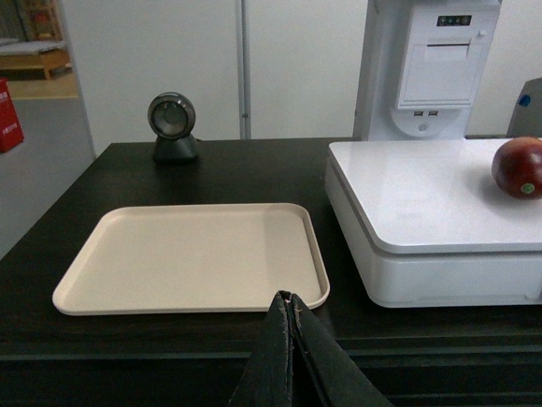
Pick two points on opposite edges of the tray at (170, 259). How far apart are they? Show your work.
Actual size ≈ 30.6 cm
Endpoints: (74, 261), (320, 256)
Size in the image = √((320 - 74)² + (261 - 256)²) = 246 px
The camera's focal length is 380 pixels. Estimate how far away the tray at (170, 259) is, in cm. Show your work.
Distance = focal length · actual size / size in the image = 380 · 30.6 / 246 = 47.3 cm
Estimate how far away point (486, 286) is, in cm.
36.0
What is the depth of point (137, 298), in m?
0.420
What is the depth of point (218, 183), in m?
0.673
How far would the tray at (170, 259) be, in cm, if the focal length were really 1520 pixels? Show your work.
Distance = focal length · actual size / size in the image = 1520 · 30.6 / 246 = 189.1 cm
